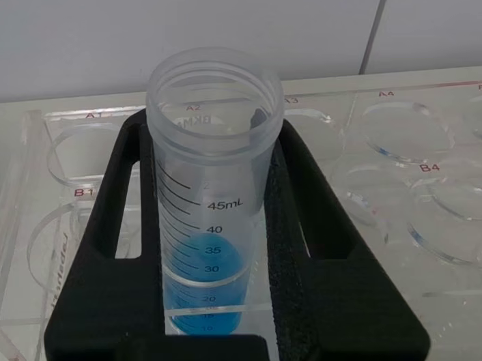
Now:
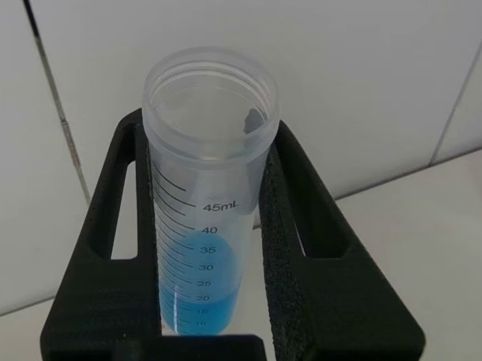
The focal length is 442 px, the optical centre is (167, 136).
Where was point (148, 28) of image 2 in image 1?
out of view
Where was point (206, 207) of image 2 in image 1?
moved
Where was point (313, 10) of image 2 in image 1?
out of view
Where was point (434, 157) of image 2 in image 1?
out of view
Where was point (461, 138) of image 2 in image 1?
out of view
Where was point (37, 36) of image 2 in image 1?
out of view
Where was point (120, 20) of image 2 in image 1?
out of view
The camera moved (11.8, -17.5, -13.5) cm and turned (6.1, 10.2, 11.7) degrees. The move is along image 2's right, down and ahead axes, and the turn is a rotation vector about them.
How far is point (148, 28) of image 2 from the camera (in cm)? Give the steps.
In image 1: out of view, so can't triangulate
Depth by eye ~ 29.8 cm
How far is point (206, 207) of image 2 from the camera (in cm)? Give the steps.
In image 1: it moved, so can't triangulate
Depth by eye ~ 11.2 cm
